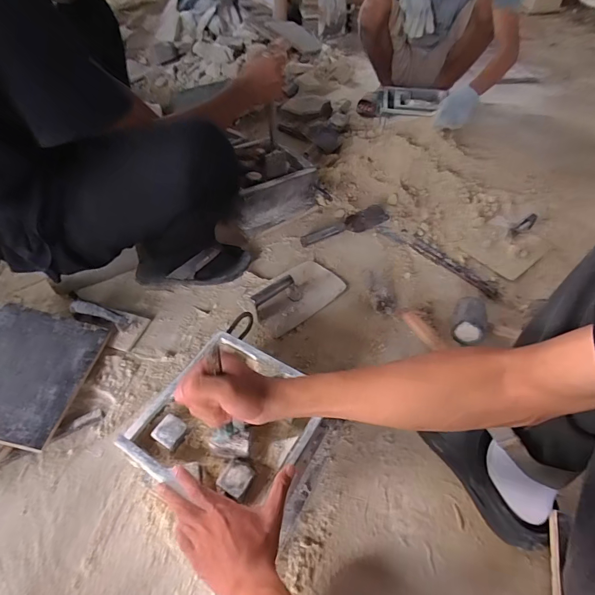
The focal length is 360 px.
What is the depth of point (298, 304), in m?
0.78
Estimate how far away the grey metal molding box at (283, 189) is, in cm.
97.9
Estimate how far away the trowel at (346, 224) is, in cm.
98.9
